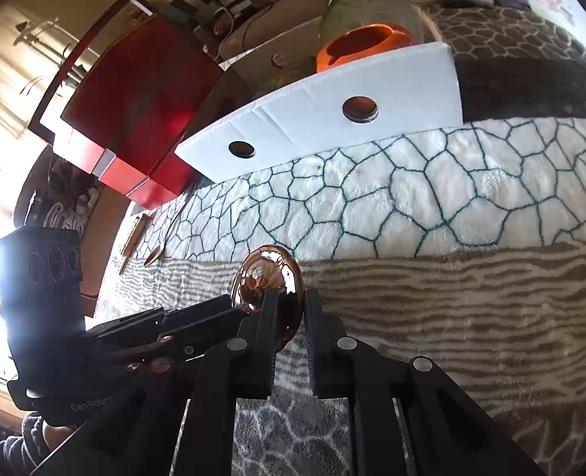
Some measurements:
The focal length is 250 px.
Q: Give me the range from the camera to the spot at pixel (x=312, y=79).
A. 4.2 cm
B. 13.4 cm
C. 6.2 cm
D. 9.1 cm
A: B. 13.4 cm
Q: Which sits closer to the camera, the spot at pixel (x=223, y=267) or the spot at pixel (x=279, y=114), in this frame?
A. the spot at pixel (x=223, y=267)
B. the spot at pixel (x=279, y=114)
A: B. the spot at pixel (x=279, y=114)
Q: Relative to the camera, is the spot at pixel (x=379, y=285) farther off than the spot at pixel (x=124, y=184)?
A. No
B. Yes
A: A. No
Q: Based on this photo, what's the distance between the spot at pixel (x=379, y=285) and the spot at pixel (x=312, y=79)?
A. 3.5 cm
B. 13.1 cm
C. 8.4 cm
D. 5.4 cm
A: B. 13.1 cm
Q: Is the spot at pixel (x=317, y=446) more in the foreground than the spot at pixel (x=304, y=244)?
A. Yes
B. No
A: A. Yes
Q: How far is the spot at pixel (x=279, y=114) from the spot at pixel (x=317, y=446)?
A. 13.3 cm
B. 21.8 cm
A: B. 21.8 cm
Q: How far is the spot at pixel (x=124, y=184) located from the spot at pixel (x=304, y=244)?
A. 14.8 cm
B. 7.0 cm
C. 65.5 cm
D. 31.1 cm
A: D. 31.1 cm
